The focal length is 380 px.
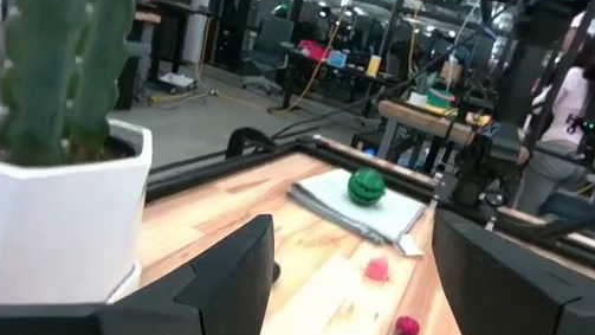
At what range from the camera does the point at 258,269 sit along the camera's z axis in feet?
0.29

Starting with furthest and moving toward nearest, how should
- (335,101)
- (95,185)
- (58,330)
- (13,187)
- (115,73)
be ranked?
(335,101), (115,73), (95,185), (13,187), (58,330)

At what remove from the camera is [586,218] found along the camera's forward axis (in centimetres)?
63.7

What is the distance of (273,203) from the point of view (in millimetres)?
583

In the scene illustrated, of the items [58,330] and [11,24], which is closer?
[58,330]

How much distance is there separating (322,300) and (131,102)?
3679mm

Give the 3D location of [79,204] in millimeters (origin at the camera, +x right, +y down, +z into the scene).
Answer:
(-133, 22, 240)

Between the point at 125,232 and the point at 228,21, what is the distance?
5.21 m

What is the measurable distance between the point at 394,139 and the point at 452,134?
0.32m

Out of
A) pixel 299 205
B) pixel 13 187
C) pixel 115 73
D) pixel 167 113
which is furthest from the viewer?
pixel 167 113

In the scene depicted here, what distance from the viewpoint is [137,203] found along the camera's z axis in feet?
0.95

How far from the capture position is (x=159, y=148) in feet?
9.33

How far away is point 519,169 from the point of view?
649 millimetres

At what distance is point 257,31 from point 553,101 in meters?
4.69

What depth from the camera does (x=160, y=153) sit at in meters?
2.76

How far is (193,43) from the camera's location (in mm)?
4533

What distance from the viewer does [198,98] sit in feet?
14.51

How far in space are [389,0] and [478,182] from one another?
4212 mm

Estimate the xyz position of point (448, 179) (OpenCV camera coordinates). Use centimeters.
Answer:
(32.5, 2.6, 80.7)

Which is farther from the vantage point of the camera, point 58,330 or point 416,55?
point 416,55

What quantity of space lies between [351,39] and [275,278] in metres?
4.54

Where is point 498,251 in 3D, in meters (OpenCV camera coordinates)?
(0.041, 0.017, 0.076)

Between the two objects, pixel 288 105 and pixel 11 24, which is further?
pixel 288 105
